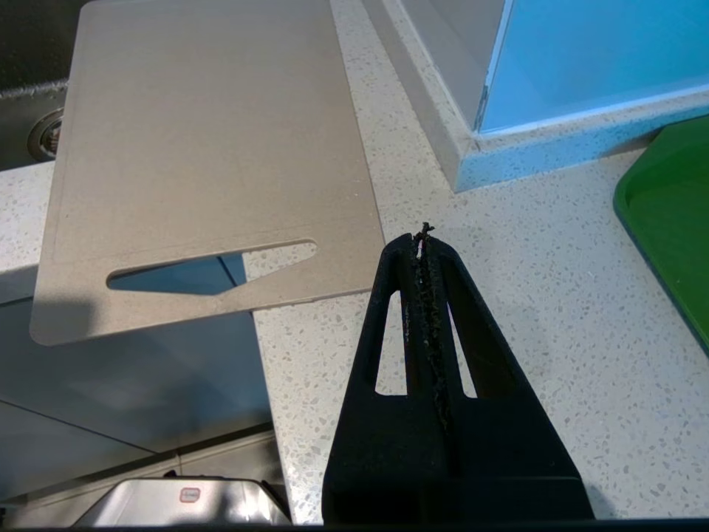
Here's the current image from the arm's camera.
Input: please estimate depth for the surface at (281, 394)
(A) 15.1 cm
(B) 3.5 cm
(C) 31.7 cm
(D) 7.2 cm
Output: C
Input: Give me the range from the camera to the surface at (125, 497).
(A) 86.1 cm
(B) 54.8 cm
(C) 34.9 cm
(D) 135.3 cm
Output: A
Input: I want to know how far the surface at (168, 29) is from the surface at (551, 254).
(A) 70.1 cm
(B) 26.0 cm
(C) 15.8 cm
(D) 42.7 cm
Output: D
